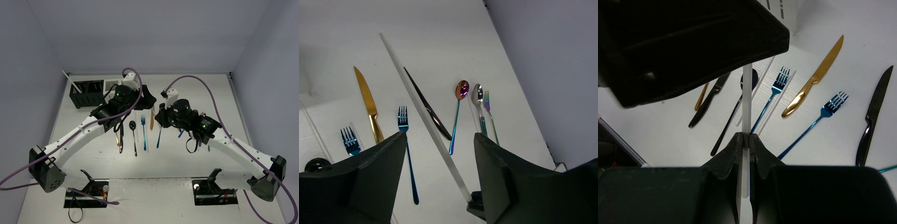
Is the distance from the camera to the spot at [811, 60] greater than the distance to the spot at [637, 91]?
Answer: yes
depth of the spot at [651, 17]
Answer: It's 6.9 centimetres away.
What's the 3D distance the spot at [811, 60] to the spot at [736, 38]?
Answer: About 34.5 centimetres apart.
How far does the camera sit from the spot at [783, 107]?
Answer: Approximately 38.4 centimetres.
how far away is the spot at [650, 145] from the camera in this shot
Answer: It's 44.2 centimetres away.
